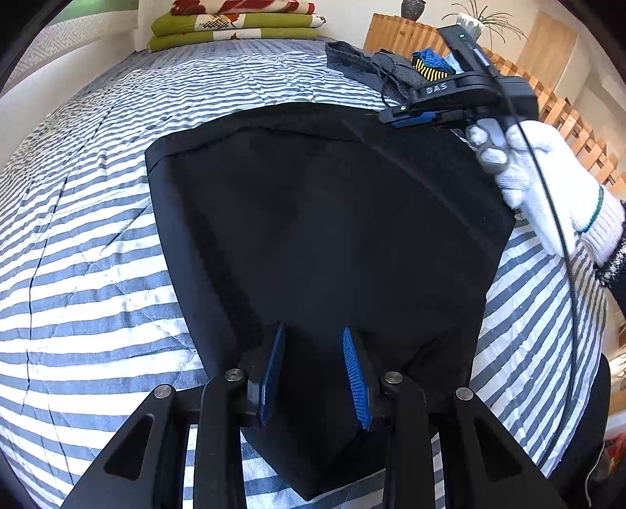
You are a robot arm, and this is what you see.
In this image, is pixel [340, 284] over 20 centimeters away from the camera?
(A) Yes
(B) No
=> B
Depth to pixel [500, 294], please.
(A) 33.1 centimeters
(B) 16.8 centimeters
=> B
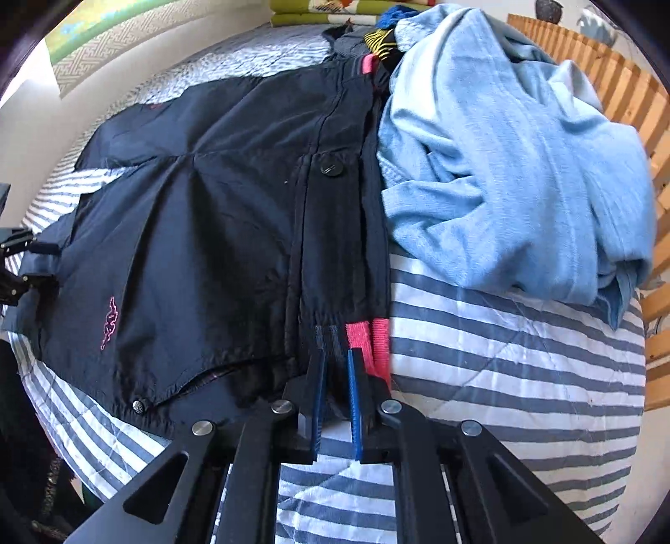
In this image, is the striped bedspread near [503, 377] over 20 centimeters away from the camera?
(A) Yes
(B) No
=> B
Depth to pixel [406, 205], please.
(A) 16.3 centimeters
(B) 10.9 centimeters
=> A
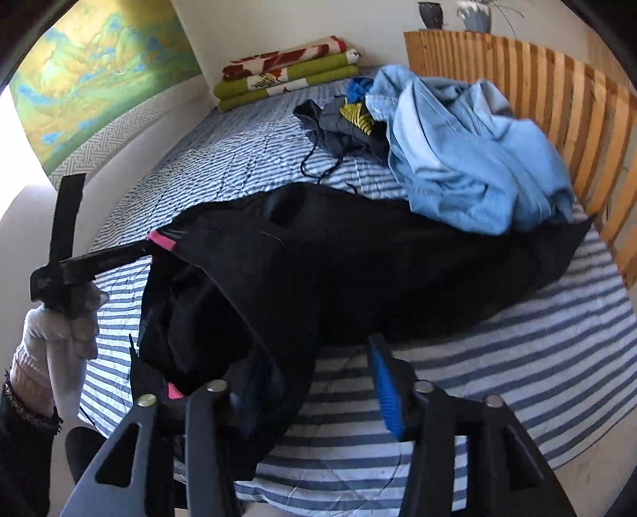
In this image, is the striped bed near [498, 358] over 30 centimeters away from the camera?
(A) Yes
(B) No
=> B
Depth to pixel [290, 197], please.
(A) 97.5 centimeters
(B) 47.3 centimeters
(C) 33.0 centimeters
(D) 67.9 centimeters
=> C
